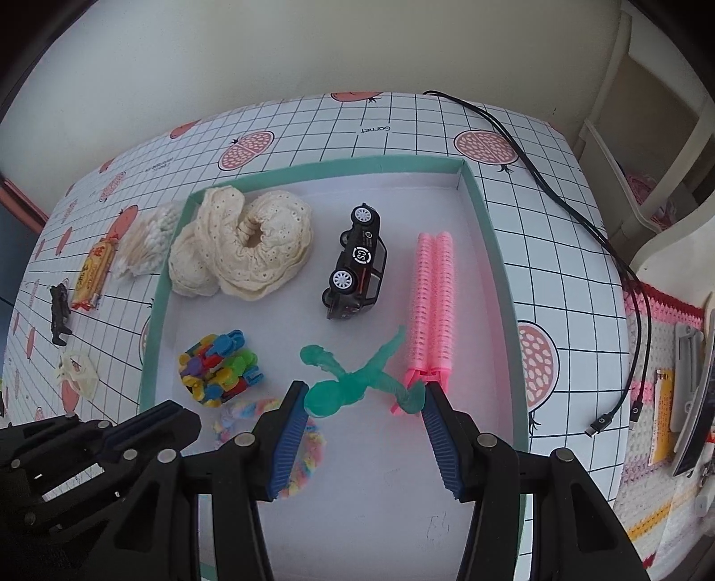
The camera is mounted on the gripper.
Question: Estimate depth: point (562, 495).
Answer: 4.6 cm

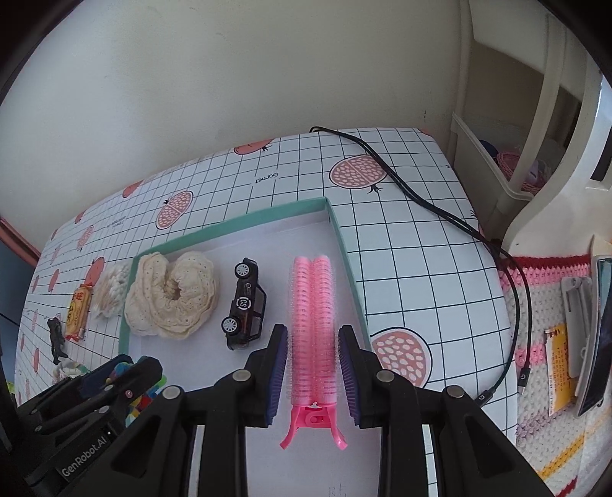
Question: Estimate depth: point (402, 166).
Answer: 24.7 cm

